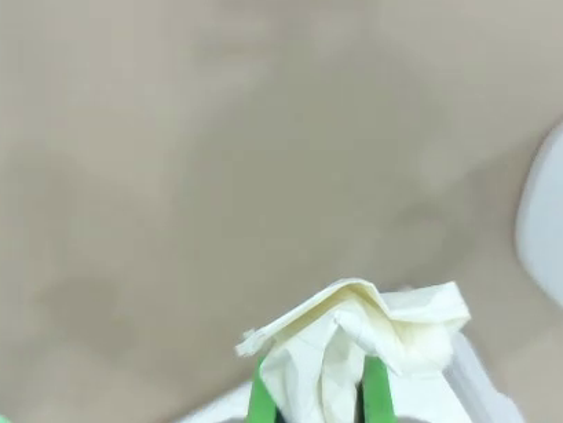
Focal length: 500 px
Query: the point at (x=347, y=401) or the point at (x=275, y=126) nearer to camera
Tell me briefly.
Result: The point at (x=347, y=401) is closest.
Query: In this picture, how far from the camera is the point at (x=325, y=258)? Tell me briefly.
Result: Looks like 29.4 cm.
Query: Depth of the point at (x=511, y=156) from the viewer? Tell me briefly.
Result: About 27.7 cm from the camera.
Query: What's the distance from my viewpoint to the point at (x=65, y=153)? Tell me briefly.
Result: About 26.4 cm.
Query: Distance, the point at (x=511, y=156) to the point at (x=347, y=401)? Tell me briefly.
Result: I get 21.4 cm.
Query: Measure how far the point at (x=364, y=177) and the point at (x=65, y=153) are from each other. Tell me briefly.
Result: Close to 16.9 cm.
